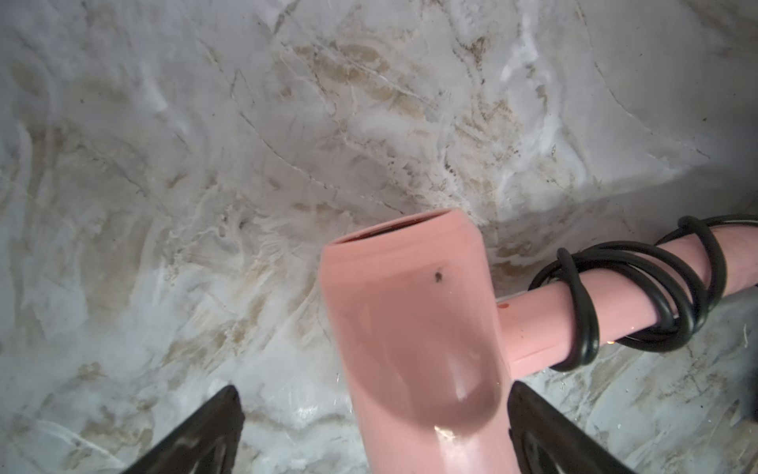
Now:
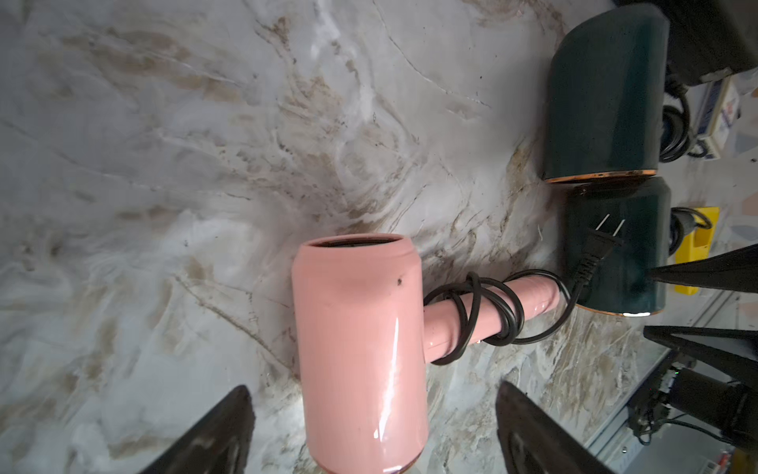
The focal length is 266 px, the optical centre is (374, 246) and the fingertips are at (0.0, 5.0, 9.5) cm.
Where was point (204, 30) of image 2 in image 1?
[407, 46]
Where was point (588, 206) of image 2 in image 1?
out of view
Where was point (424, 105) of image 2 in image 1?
[618, 144]
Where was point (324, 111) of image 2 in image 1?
[500, 137]
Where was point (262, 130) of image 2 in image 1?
[433, 147]
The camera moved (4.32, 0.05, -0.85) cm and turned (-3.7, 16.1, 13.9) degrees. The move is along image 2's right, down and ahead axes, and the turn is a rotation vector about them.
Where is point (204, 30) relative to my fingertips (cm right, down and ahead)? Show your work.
Same point in image 1: (407, 46)
Lens distortion: small
With the camera's turn undone = (407, 46) rotated by (3.7, -16.1, -13.9) degrees = (276, 18)
Parallax in x = 276 - 204 = 72 px
Pixels from centre = 276 - 374 = -98 px
Depth = (focal length * move right - pixels from centre * move ahead) / parallax = (266 * 4.32 - (-98) * (-0.85)) / 72 = (1149.12 - 83.3) / 72 = 1065.82 / 72 = 14.8 cm
Right of the camera: about -9.4 cm
Down from the camera: about -11.2 cm
From the fingertips = (right, down, depth) - fingertips = (-9.4, -11.2, 14.8) - (0.0, 5.0, 9.5) = (-9.4, -16.2, 5.3) cm
Between the fingers? no
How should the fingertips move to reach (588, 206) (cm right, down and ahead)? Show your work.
Same point in image 1: out of view, so can't triangulate
Estimated depth: about 23.8 cm
Right of the camera: about 19.2 cm
Down from the camera: about -3.4 cm
From the fingertips = (right, down, depth) - fingertips = (19.2, -3.4, 23.8) - (0.0, 5.0, 9.5) = (19.2, -8.4, 14.3) cm
Between the fingers? no
